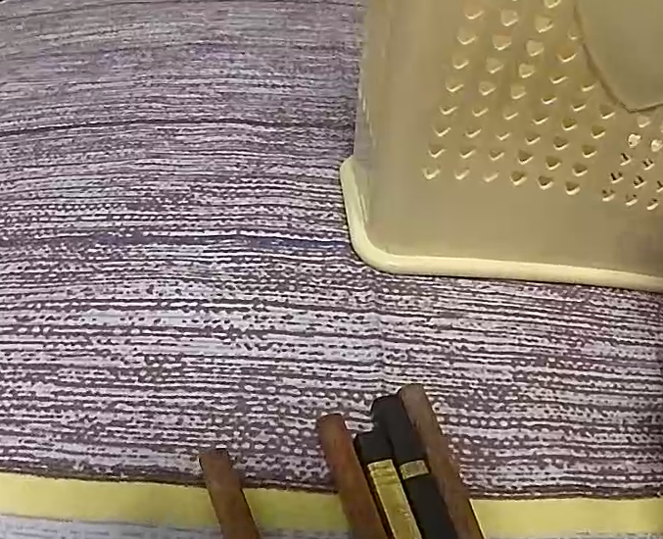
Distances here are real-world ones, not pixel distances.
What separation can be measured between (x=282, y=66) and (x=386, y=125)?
149 millimetres

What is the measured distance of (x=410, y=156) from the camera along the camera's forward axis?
0.161 m

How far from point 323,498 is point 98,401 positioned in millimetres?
63

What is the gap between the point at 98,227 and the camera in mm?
193

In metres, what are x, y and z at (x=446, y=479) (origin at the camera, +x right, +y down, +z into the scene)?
(0.027, 0.048, 0.133)

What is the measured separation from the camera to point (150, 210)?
0.659 feet

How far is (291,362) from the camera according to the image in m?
0.159

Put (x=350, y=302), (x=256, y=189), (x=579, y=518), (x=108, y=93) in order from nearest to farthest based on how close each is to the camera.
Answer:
1. (x=579, y=518)
2. (x=350, y=302)
3. (x=256, y=189)
4. (x=108, y=93)

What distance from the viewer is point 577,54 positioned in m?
0.136

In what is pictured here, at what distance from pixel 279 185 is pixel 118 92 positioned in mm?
107

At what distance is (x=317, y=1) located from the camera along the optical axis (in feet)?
1.205

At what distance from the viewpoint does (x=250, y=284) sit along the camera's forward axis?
17.8 centimetres

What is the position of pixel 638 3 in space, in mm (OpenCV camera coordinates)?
(73, -69, 123)

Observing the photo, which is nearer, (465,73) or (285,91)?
(465,73)

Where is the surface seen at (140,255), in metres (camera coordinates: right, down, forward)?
(-0.060, -0.006, 0.185)

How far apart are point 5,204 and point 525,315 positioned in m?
0.184

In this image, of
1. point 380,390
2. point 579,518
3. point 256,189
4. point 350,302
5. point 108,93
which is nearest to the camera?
point 579,518

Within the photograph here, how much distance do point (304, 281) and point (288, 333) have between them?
0.068 ft

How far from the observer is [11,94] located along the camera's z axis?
0.863ft

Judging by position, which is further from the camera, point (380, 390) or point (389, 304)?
point (389, 304)

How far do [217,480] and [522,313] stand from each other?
10.7 centimetres

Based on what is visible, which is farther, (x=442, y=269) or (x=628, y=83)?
(x=442, y=269)

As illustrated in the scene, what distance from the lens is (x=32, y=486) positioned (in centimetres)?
12.5
